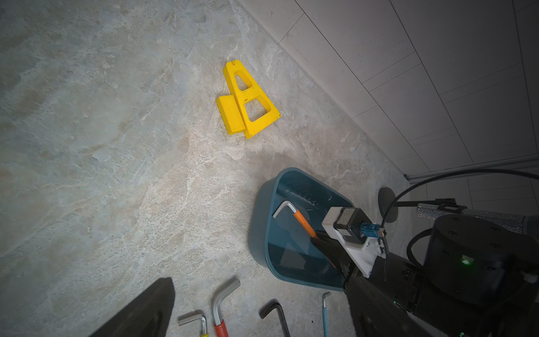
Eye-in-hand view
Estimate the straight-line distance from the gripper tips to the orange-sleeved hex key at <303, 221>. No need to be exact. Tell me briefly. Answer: 10 inches away.
